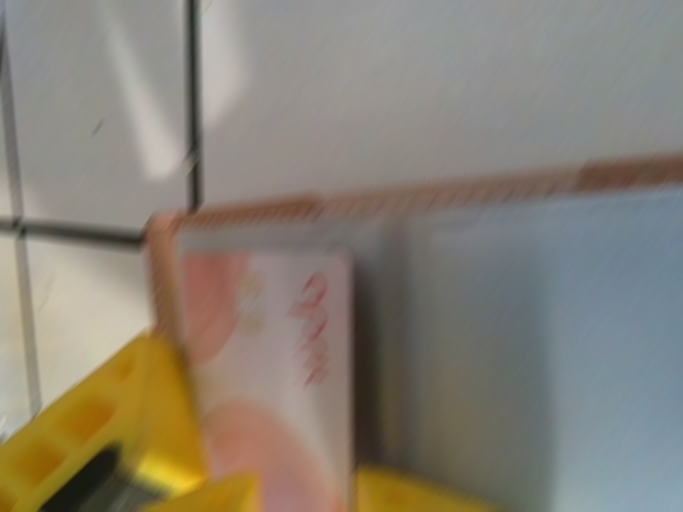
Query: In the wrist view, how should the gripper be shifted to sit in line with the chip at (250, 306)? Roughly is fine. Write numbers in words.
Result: Eleven millimetres left and twenty-eight millimetres up.
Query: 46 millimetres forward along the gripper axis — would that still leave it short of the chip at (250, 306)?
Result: No.
